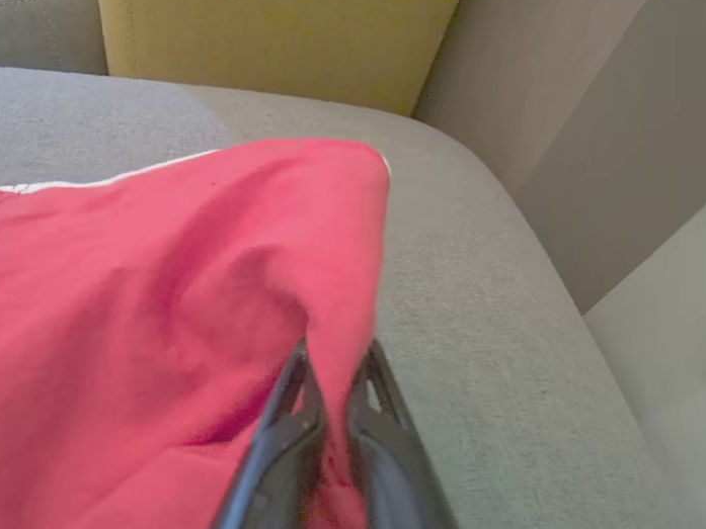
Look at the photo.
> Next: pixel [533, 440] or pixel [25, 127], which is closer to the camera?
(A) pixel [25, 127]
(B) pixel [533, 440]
B
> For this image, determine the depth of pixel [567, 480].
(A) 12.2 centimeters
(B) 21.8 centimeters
B
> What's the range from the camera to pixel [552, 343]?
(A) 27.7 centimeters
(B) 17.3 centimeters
A
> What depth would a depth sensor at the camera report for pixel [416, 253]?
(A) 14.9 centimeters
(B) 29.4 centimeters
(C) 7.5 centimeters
B
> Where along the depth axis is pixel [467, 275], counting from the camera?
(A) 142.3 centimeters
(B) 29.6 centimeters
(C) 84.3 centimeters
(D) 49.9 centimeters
B
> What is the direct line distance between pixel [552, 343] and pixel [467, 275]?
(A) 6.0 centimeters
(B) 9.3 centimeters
A
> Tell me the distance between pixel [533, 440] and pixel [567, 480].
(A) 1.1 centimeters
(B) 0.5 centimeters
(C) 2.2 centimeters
C
